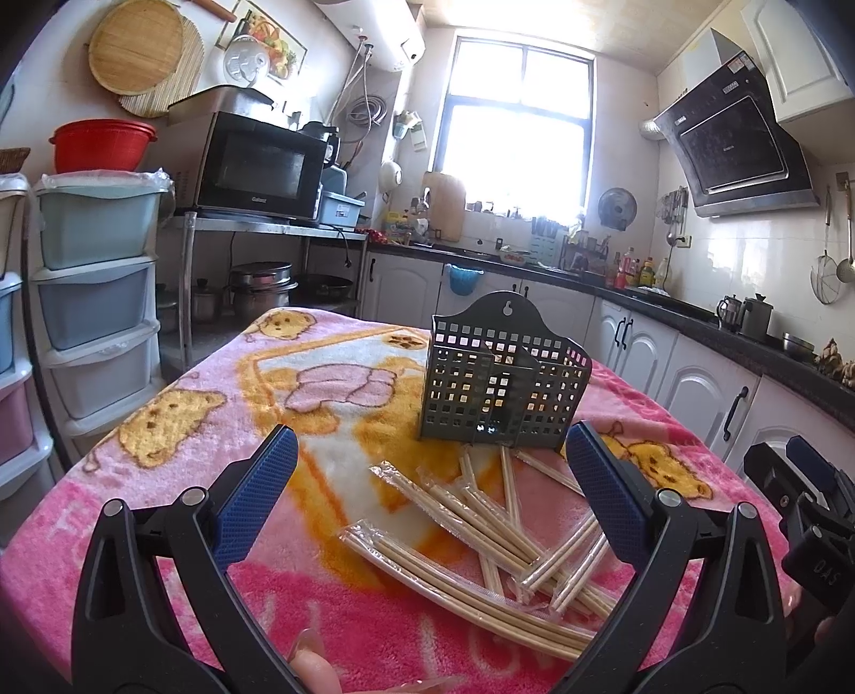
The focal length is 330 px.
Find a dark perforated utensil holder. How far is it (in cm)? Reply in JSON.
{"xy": [506, 381], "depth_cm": 34.2}
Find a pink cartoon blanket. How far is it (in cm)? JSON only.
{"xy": [342, 381], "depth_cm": 44.0}
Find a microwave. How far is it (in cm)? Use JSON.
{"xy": [227, 162], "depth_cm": 62.5}
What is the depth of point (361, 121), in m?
1.65
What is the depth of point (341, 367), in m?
0.49
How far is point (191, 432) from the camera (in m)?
0.26
